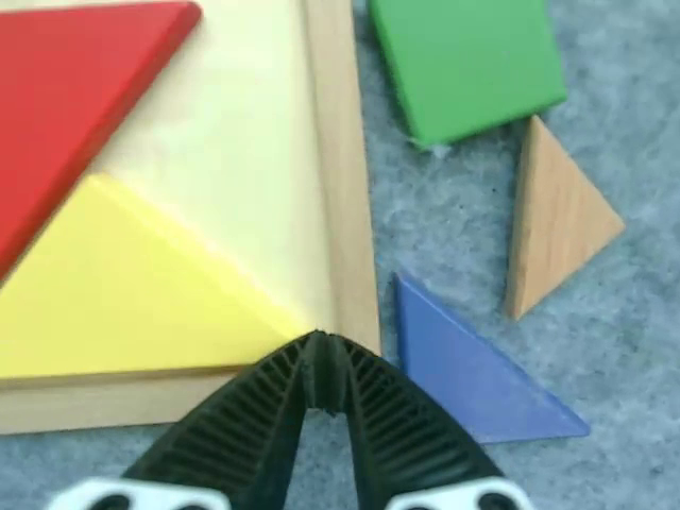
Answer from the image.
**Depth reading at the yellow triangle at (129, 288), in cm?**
11.5

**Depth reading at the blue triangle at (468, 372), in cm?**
11.7

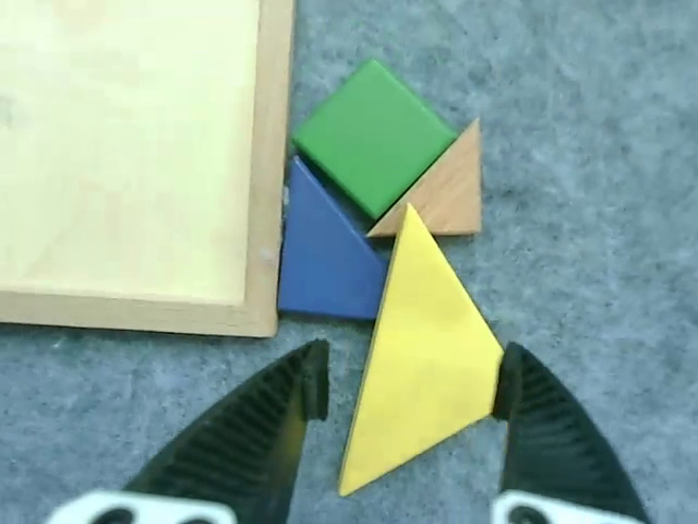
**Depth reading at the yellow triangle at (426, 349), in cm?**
15.0

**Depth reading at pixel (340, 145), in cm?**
15.0

